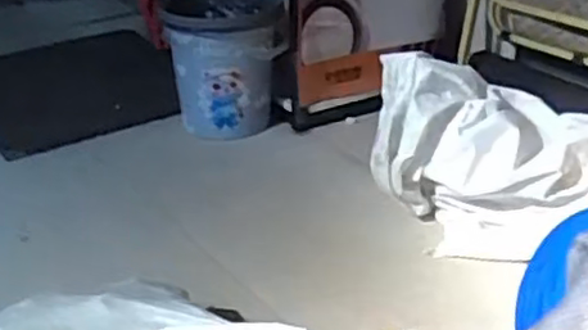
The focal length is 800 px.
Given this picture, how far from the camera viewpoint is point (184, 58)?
5.179ft

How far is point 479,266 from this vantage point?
50.09 inches

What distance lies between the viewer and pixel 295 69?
1.656 metres

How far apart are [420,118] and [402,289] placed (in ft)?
0.864

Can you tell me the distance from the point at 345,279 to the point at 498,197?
27.1 centimetres

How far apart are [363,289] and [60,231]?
0.519 m

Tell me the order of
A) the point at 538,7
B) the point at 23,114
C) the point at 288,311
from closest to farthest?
the point at 288,311
the point at 538,7
the point at 23,114

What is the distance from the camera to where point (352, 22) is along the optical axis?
1.672 meters

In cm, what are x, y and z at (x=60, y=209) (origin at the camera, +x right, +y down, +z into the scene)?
(-40.5, 7.8, 138.5)

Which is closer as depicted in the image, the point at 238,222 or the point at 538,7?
the point at 238,222

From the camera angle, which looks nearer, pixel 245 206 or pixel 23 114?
pixel 245 206

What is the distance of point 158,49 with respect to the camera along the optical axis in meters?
2.041

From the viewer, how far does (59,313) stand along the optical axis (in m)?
0.814

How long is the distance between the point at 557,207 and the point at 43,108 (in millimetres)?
1108

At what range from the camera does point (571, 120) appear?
4.251 feet

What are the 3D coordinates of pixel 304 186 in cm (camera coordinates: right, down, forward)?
(2.1, 4.2, 155.8)

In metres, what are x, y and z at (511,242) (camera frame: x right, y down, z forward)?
(0.348, 0.123, 1.298)

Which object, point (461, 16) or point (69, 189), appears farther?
point (461, 16)

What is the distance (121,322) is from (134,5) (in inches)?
68.77

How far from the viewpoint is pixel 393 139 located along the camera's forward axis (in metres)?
1.267

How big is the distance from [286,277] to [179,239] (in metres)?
0.188

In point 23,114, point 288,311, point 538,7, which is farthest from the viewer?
point 23,114

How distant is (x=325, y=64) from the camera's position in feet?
5.507
